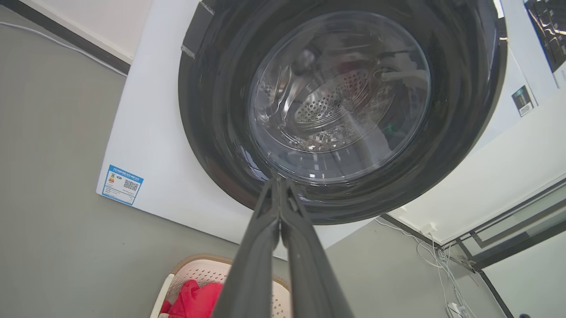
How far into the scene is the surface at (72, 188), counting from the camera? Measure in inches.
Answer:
18.6 in.
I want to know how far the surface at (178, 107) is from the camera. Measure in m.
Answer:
0.346 m.
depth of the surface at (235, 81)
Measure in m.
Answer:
0.310 m.
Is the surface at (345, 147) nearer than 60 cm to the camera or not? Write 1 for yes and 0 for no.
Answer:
1
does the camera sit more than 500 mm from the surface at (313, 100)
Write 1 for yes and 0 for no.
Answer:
0
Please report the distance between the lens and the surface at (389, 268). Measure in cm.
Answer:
97.3 cm.
